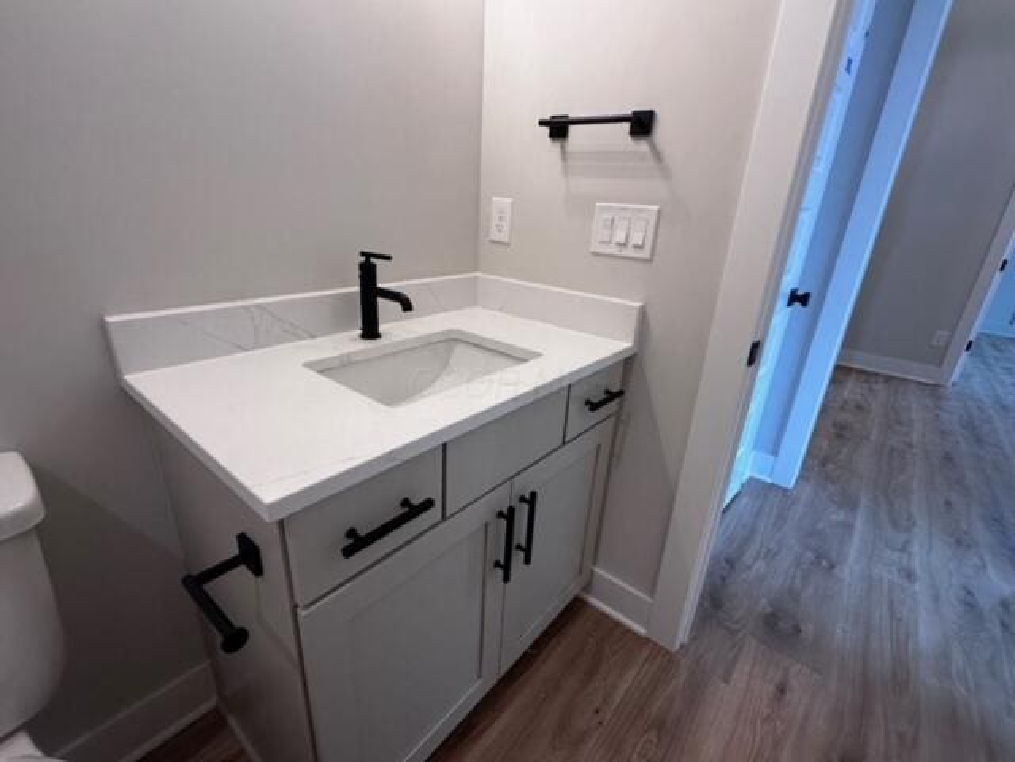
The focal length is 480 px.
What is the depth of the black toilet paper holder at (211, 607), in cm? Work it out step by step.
Opposite edges: (187, 573), (236, 653)
Real size ≈ 12.8 cm
Apparent size = √((236 - 187)² + (653 - 573)²) = 94 px
Distance = focal length · real size / apparent size = 480 · 12.8 / 94 = 65.4 cm
